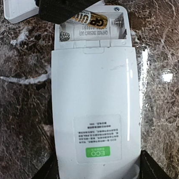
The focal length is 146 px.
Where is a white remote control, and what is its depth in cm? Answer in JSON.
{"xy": [92, 107], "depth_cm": 8.5}
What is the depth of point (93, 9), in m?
0.097
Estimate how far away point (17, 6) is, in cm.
10.9
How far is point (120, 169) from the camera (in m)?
0.081
